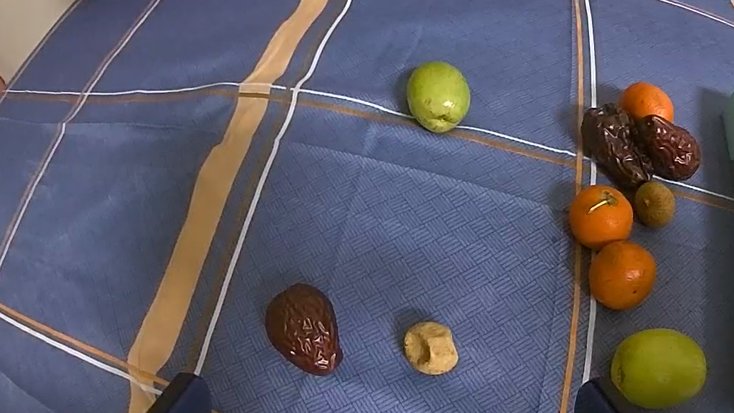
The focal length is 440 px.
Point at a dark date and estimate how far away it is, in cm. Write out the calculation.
Position in the image: (303, 329)
Endpoints: (289, 286), (316, 375)
Span in the image = √((316 - 289)² + (375 - 286)²) = 93 px
True span ≈ 4.3 cm
Distance from the camera = focal length × true span / span in the image = 440 × 4.3 / 93 = 20.3 cm
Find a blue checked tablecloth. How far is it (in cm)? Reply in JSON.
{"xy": [397, 217], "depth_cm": 23.6}
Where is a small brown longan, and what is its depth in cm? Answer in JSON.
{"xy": [654, 203], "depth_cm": 20.7}
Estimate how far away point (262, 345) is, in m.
0.213
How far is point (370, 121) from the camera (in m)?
0.264
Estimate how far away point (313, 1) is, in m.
0.325
